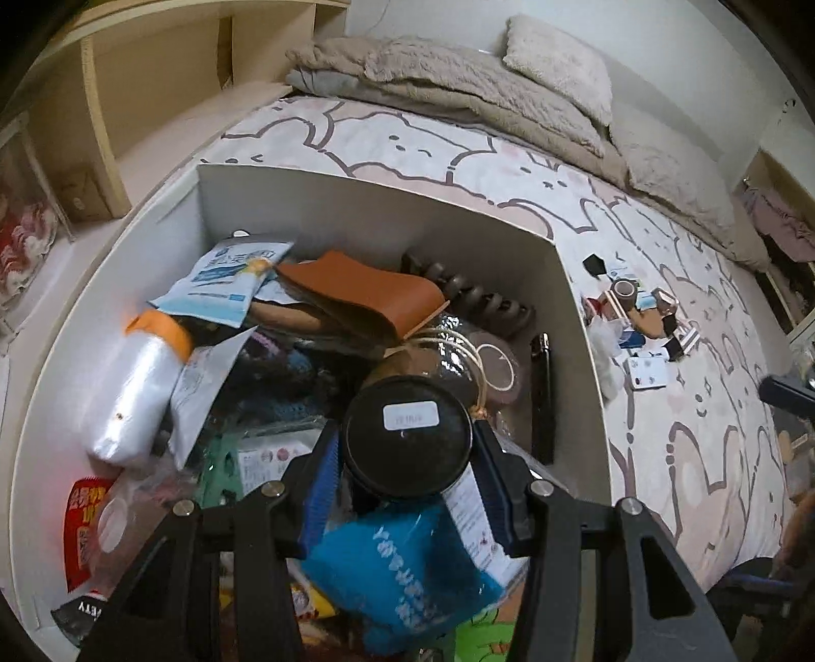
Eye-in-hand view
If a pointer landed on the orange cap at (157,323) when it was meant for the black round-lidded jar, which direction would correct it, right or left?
Right
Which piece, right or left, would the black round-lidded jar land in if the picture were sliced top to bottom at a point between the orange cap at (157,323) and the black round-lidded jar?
Right
